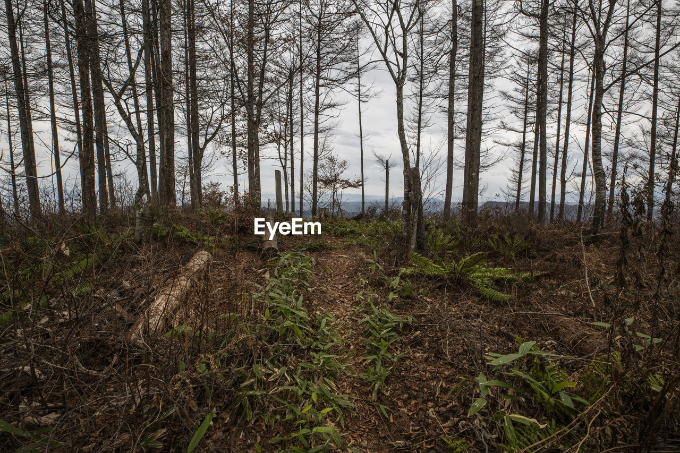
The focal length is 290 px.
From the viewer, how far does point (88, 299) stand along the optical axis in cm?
212

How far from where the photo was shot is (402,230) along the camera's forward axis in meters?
5.10

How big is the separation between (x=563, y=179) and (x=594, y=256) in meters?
13.3

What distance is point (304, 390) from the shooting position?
2234 millimetres

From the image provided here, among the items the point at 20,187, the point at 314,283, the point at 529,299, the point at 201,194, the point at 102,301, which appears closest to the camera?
the point at 102,301

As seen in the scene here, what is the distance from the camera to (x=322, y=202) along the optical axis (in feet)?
53.3

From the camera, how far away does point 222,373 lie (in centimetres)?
210

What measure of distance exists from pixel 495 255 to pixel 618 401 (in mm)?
3817

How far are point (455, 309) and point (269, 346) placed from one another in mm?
2111

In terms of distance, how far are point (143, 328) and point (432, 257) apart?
400 cm

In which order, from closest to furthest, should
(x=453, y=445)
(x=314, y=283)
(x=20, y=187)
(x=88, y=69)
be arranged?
1. (x=453, y=445)
2. (x=314, y=283)
3. (x=88, y=69)
4. (x=20, y=187)

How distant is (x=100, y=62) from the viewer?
4.18 meters

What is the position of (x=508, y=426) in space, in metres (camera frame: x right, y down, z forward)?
(1.01, 1.19, 1.72)

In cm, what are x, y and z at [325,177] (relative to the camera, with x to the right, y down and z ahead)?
(-77, -267, 1578)

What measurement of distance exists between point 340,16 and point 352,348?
6384 millimetres

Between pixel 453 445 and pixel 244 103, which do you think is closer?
pixel 453 445

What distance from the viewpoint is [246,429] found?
6.45 feet

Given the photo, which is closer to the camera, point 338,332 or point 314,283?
point 338,332

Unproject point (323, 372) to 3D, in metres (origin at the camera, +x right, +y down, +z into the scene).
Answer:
(-0.14, 1.26, 2.50)

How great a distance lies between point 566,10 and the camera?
20.4ft

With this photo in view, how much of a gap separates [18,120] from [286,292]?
12.4 meters

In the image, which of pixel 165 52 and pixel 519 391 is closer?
pixel 519 391

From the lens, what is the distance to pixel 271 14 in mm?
6934
